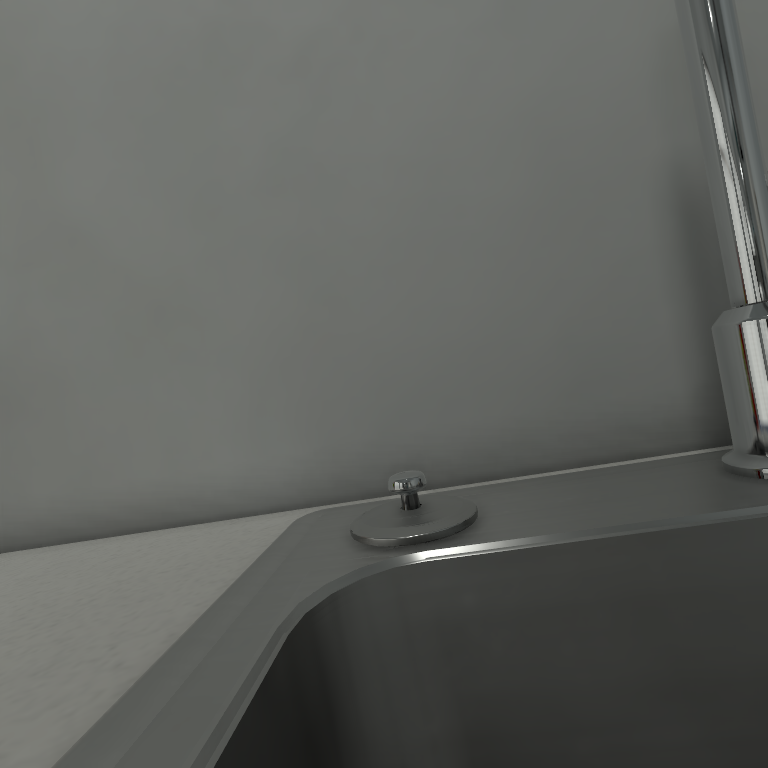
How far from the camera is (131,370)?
0.333 meters

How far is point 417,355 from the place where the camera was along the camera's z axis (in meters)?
0.310

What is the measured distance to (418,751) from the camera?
0.179 metres

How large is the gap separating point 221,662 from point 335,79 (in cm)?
35.4

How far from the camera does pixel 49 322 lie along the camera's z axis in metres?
0.340

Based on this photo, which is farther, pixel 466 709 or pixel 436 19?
pixel 436 19

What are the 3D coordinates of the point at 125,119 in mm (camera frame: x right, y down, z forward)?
(-196, -200, 333)

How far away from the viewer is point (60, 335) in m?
0.339

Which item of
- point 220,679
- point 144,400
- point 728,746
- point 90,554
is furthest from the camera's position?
point 144,400

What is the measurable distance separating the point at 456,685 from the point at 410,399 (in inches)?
6.77

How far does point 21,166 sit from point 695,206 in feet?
1.620

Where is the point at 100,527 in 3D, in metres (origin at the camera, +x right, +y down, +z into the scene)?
(-0.217, 0.110, 0.337)

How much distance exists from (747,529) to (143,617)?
24.6 cm

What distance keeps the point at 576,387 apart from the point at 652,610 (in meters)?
0.153

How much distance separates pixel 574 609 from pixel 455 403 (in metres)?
0.152

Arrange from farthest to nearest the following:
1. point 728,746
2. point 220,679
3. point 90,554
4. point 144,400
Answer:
point 144,400 → point 90,554 → point 728,746 → point 220,679

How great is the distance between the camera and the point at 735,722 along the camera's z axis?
0.561 feet

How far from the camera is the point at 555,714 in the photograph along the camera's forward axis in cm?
17.9

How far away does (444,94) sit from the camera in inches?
12.11

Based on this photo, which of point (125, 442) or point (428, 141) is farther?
point (125, 442)

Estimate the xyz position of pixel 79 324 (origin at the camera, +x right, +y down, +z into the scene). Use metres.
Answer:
(-0.234, -0.046, 0.338)

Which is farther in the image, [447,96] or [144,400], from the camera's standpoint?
[144,400]

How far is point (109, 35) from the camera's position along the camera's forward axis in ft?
1.096
